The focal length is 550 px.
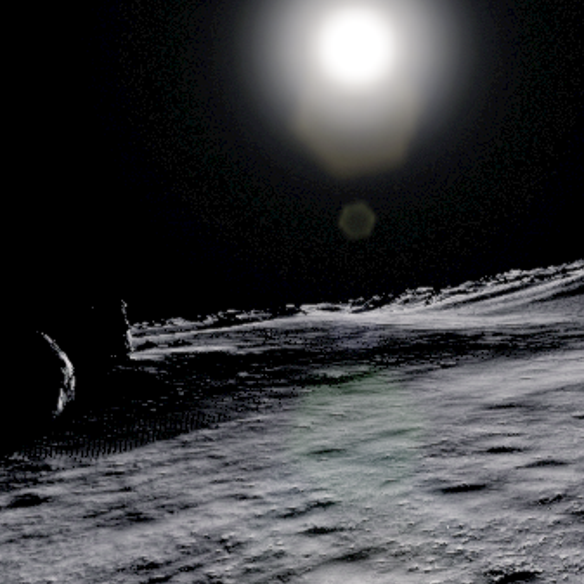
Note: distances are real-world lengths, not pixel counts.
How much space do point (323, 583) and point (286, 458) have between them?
5.98 m

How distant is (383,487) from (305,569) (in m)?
2.81

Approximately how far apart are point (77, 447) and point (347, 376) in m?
9.13

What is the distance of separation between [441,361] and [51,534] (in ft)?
46.7

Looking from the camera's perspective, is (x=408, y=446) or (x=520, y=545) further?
(x=408, y=446)

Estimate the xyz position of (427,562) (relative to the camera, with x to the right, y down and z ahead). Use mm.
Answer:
(1690, 3326, 6777)

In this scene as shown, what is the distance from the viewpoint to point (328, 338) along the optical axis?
28.4 meters

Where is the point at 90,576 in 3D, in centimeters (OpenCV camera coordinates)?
(-288, 419, 876)

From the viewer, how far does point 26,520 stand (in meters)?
12.3

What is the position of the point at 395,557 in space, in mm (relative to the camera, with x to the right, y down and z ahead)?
(1368, 3402, 7115)

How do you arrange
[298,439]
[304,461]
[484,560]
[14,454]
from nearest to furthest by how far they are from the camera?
[484,560] → [304,461] → [298,439] → [14,454]

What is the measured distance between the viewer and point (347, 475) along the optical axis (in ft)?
35.6

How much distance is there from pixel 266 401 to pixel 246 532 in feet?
33.5

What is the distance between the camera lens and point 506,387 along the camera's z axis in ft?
50.6

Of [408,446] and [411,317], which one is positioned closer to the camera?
[408,446]

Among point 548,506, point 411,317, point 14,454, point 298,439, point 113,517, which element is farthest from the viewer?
point 411,317

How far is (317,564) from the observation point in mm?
7436

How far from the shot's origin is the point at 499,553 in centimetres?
657

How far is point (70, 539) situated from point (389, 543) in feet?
19.9

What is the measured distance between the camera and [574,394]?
1340 cm

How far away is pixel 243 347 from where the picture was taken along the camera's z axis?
28.4 meters

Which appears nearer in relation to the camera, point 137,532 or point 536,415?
point 137,532

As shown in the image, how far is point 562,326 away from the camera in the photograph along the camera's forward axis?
2403 cm
